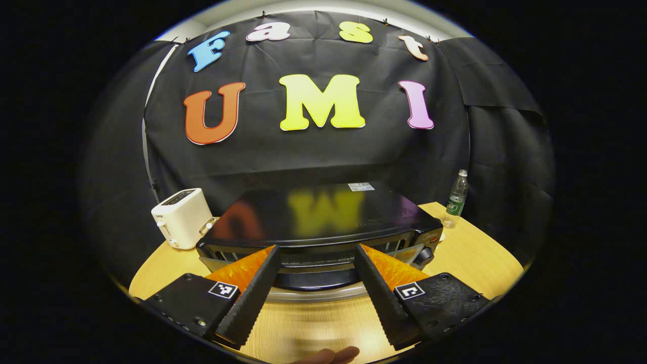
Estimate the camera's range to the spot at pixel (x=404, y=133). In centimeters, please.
59 centimeters
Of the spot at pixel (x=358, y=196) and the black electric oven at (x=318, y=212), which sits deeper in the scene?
the spot at pixel (x=358, y=196)
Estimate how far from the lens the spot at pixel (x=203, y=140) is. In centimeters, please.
50 centimeters
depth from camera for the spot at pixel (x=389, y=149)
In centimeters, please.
60 centimeters
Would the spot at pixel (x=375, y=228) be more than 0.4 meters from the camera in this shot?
no
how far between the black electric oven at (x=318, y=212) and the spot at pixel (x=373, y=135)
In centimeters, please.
50 centimeters
